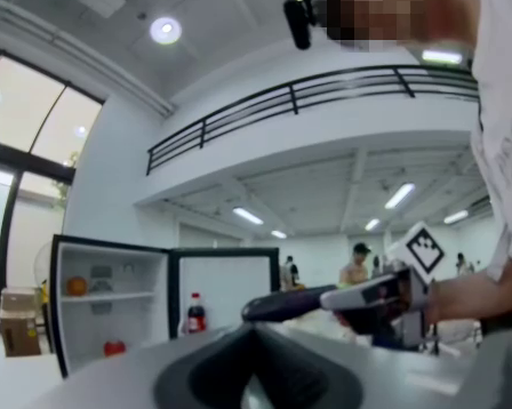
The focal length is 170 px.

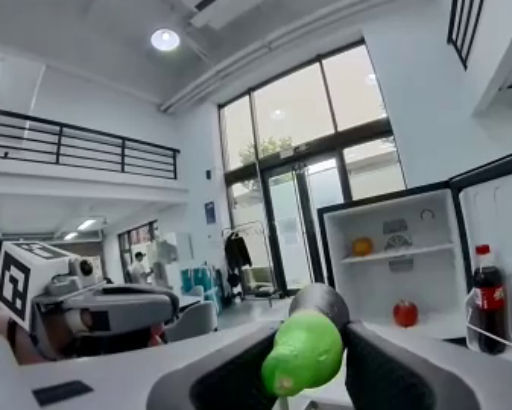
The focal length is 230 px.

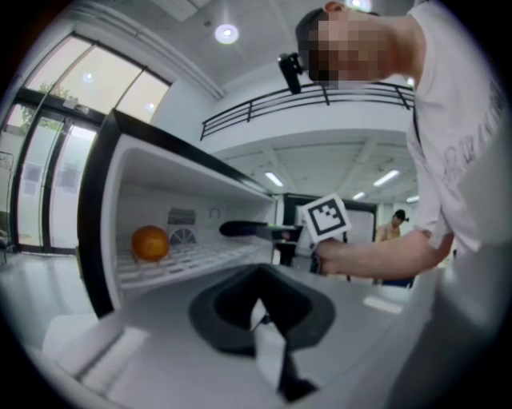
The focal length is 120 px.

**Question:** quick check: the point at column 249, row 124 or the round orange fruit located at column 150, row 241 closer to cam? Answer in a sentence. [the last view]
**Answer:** The round orange fruit located at column 150, row 241 is in front.

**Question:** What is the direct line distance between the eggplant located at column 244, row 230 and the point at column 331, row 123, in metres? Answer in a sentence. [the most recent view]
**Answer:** I get 1.96 m.

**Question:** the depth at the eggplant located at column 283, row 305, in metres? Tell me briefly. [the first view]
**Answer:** 0.20 m, roughly.

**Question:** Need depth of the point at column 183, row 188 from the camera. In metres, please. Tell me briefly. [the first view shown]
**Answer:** About 2.72 m.

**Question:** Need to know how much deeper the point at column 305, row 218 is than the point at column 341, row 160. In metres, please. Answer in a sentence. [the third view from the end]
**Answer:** It's 2.49 m deeper.

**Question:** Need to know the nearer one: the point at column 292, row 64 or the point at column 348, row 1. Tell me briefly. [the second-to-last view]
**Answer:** The point at column 348, row 1, it seems.

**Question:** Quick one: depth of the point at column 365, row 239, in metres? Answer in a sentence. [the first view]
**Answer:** Its depth is about 5.70 m.

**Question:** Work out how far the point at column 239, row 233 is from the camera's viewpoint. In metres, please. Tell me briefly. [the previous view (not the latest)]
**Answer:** 4.82 m or so.

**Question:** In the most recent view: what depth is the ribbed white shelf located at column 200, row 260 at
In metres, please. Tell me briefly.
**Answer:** Approximately 0.22 m.

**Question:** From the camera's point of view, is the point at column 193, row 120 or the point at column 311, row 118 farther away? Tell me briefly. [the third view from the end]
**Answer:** Probably the point at column 193, row 120.

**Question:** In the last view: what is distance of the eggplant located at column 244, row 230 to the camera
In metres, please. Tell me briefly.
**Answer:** 0.30 m from the camera.

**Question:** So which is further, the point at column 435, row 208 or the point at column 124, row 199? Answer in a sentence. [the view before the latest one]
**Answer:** The point at column 124, row 199 is the farther one.

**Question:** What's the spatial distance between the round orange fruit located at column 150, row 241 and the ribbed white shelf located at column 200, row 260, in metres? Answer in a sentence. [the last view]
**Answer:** My estimate is 0.10 m.

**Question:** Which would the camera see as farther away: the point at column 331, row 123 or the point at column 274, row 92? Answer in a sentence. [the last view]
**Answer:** The point at column 274, row 92 is deeper.

